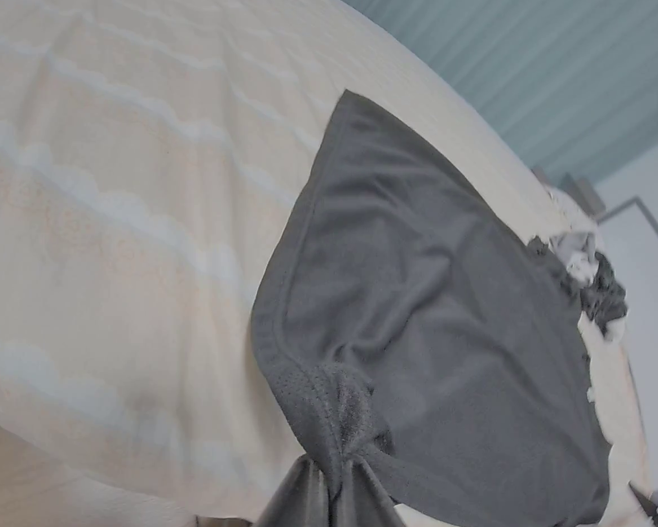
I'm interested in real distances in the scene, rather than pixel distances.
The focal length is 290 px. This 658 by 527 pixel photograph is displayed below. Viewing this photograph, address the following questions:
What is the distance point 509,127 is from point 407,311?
1844 mm

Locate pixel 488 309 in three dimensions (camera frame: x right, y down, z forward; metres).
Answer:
(0.150, 0.040, 0.253)

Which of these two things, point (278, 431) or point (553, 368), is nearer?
point (278, 431)

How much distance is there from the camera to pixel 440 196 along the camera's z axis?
0.319 m

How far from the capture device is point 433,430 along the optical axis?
150 millimetres

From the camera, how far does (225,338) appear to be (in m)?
0.117

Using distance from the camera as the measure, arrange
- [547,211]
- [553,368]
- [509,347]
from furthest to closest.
[547,211] → [553,368] → [509,347]

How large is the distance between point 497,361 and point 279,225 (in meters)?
0.200

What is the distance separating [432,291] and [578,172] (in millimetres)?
2186

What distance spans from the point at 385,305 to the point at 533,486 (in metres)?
0.223

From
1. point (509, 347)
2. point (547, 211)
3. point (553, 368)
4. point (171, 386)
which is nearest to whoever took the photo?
point (171, 386)

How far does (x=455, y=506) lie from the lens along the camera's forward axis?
13.9 centimetres

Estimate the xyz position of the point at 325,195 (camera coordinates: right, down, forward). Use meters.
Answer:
(-0.002, -0.047, 0.202)

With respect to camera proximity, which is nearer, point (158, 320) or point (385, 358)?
point (158, 320)

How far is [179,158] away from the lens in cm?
15.1

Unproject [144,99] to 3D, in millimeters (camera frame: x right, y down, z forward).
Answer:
(-116, -108, 159)

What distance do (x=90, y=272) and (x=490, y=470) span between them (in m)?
0.264

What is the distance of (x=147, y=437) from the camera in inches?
3.44

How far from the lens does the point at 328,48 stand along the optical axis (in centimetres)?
42.4

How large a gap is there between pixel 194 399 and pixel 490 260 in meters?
0.328

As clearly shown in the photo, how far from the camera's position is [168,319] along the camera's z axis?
0.355 ft

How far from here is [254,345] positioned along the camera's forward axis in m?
0.120

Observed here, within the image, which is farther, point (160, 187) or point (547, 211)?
point (547, 211)
